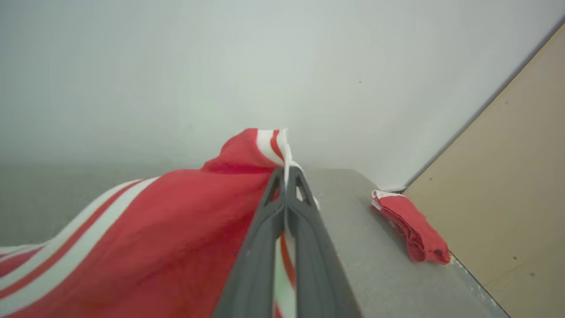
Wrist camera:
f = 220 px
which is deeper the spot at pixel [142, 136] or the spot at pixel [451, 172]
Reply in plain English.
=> The more distant is the spot at pixel [451, 172].
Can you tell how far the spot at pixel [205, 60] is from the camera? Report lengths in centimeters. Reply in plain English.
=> 36.1 cm, roughly.
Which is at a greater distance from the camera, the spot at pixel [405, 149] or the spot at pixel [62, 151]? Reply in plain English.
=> The spot at pixel [405, 149] is more distant.
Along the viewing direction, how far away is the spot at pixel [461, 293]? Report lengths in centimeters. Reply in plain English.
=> About 41.7 cm.
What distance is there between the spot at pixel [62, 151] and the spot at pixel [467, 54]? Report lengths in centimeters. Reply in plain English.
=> Close to 108.8 cm.
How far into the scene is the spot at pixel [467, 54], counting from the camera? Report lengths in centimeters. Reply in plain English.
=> Around 66.1 cm.
